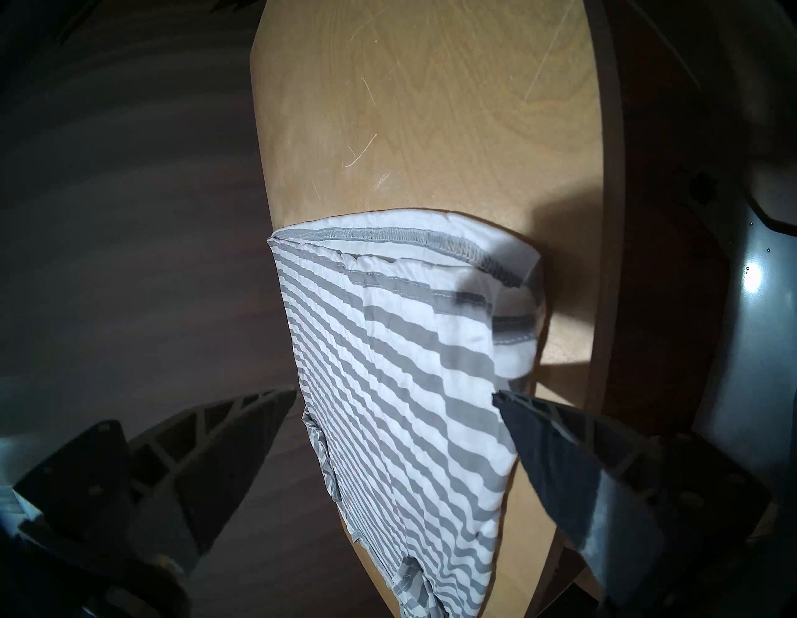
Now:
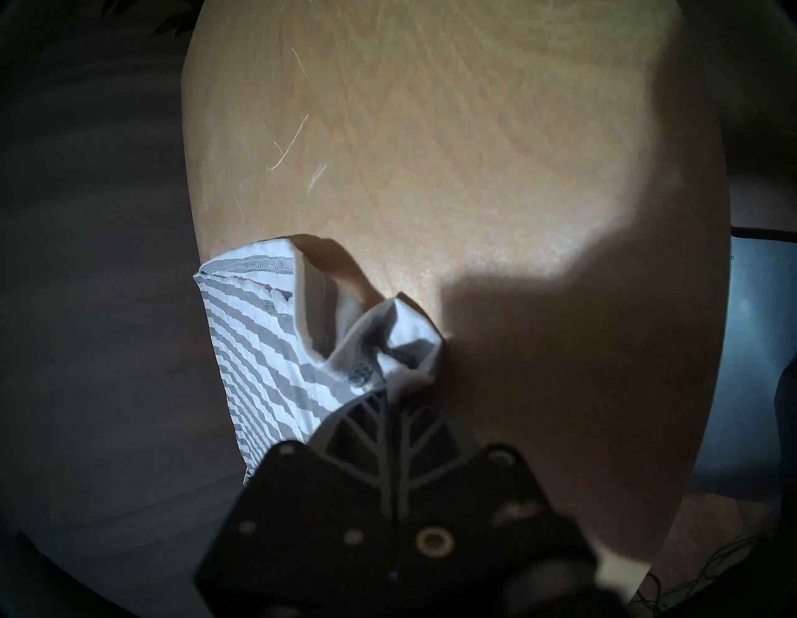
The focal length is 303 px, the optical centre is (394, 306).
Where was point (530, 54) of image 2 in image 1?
[511, 133]
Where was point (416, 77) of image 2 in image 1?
[448, 131]
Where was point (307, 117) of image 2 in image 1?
[376, 135]
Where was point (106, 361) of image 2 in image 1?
[181, 311]
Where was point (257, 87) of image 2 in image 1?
[334, 97]
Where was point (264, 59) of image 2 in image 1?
[338, 76]
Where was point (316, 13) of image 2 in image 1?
[381, 54]
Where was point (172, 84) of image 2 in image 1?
[235, 57]
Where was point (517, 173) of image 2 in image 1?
[500, 204]
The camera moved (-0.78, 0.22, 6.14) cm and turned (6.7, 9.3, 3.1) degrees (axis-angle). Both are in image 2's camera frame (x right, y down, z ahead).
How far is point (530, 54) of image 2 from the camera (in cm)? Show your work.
Match in image 1: (511, 133)
Lens distortion: too large to triangulate
Depth by eye ≈ 5.7 cm
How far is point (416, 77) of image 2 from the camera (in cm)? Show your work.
Match in image 1: (448, 131)
Lens distortion: too large to triangulate
Depth by eye ≈ 8.2 cm
